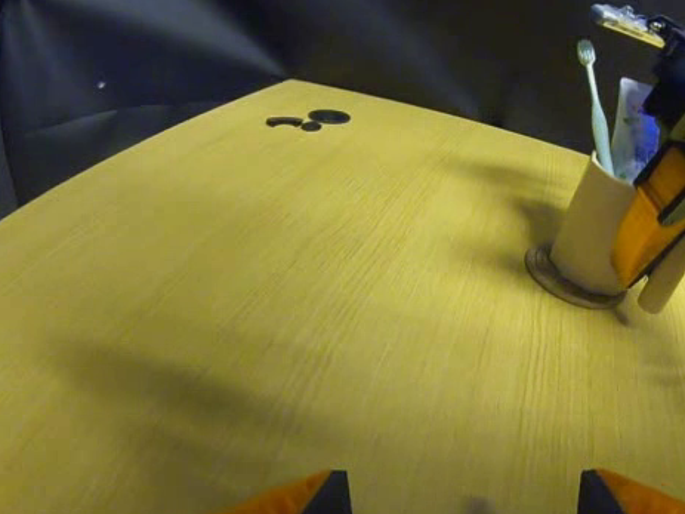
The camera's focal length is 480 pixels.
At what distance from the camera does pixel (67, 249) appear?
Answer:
About 29.8 centimetres.
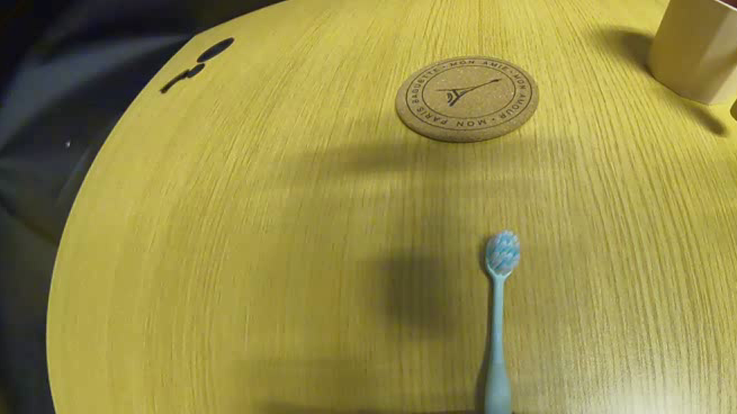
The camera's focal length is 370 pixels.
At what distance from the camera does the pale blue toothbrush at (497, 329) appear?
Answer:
About 13.6 centimetres.
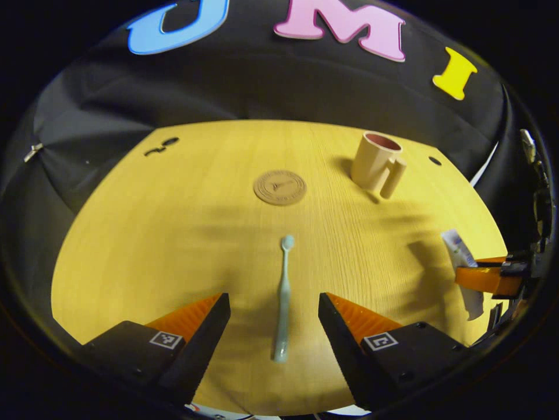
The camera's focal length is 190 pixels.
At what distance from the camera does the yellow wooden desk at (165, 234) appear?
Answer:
About 23.9 centimetres.
